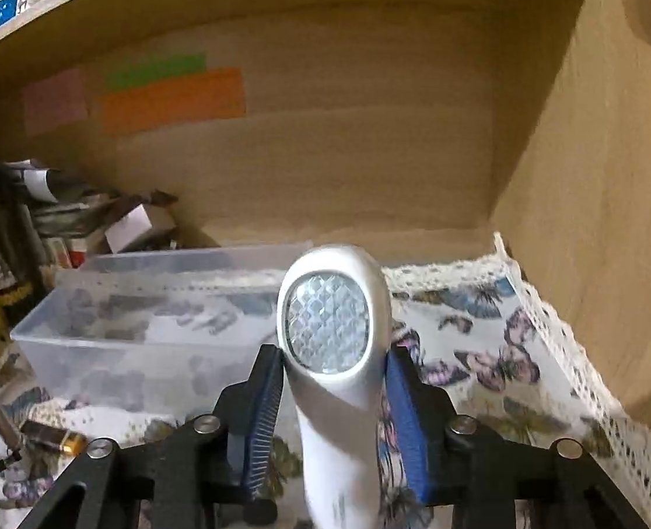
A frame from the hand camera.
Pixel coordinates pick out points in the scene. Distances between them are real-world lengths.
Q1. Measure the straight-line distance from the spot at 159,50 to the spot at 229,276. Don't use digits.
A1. Thirty-one centimetres

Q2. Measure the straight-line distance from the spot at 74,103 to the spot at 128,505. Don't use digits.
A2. Fifty-five centimetres

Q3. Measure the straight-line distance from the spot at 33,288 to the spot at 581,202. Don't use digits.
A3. Fifty-nine centimetres

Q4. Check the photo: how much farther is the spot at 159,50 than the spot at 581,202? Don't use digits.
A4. Thirteen centimetres

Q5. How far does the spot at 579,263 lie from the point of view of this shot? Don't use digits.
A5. Twenty-four centimetres

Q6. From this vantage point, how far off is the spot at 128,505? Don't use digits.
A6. Six centimetres

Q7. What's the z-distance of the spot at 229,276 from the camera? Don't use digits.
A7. Forty centimetres

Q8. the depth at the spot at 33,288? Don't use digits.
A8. Thirty-four centimetres

